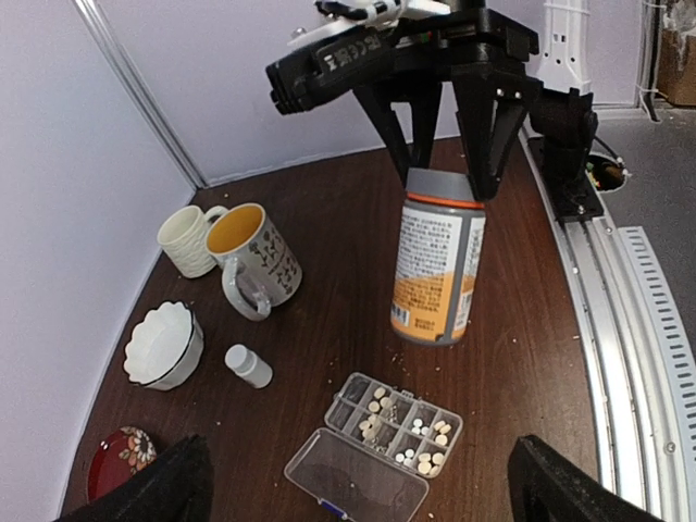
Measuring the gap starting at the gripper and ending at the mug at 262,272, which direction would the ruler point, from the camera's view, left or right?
left

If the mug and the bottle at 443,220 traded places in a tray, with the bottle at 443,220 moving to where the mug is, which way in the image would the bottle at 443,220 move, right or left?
left

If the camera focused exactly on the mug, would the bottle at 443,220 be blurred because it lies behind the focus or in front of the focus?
in front of the focus

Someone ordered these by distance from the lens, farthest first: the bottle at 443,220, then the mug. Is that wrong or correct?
wrong

